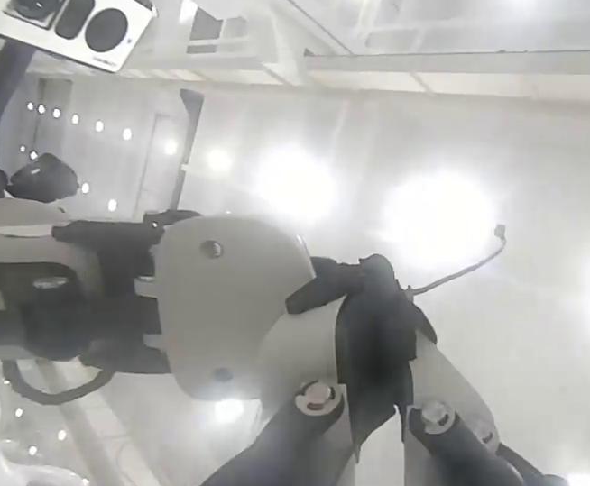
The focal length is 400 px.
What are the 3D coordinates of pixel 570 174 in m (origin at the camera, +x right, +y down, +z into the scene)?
(3.250, -0.817, 4.314)

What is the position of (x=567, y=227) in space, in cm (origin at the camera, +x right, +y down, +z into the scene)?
(325.8, -20.2, 428.0)

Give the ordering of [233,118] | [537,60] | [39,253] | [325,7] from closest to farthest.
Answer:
1. [39,253]
2. [537,60]
3. [325,7]
4. [233,118]

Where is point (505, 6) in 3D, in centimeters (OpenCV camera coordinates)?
(234.3, -253.0, 444.8)

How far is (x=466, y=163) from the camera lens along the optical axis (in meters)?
5.152

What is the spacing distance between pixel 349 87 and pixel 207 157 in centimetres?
237.5

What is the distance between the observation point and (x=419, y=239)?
18.010 ft

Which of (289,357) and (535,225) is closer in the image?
(289,357)

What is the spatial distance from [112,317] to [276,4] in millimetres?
6135

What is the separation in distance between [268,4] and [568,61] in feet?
11.558

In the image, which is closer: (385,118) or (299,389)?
(299,389)

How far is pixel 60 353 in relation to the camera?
0.147 metres

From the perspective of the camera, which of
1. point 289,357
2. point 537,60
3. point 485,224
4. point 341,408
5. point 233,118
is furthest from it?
point 233,118

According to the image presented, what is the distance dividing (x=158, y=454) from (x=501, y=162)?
6.216m

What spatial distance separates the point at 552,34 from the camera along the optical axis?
410.6 centimetres

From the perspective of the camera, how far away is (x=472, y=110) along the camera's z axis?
16.920ft

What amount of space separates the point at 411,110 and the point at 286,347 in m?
6.149

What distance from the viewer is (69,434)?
20.722ft

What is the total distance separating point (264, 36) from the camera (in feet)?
20.161

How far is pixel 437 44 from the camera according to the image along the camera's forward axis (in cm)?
501.5

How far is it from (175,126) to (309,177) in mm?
2277

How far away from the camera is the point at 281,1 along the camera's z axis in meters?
5.552

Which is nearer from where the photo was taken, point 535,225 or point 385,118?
point 535,225
